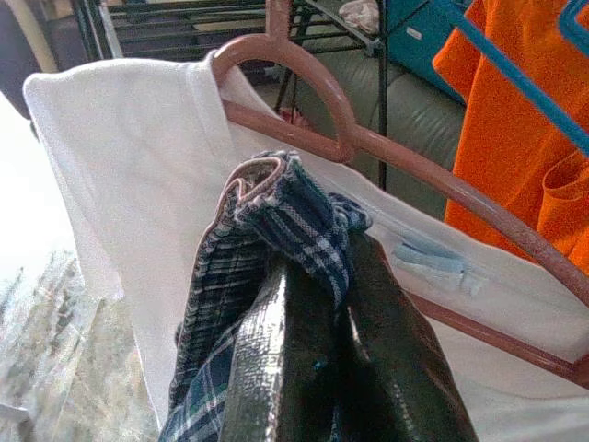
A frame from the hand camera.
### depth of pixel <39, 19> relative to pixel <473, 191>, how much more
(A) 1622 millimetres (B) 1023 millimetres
(B)

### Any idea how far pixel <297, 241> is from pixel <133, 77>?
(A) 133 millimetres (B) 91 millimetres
(A)

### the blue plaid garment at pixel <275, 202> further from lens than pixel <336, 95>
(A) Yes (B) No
(B)

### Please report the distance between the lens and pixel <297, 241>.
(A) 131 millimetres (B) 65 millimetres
(B)

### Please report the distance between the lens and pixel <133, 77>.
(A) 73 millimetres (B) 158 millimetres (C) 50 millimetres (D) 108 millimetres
(B)

